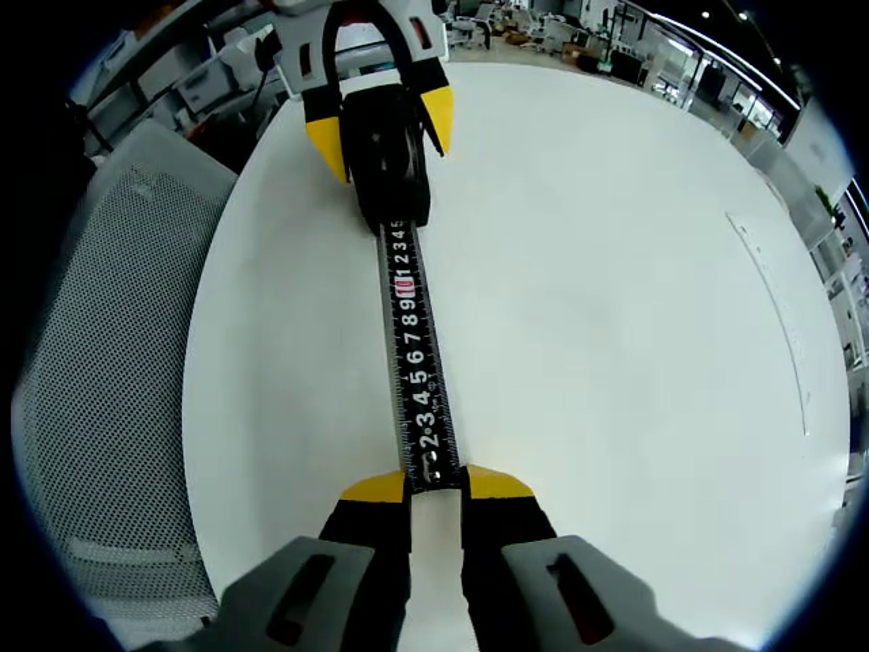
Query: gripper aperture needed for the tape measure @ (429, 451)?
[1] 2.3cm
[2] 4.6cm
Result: 1
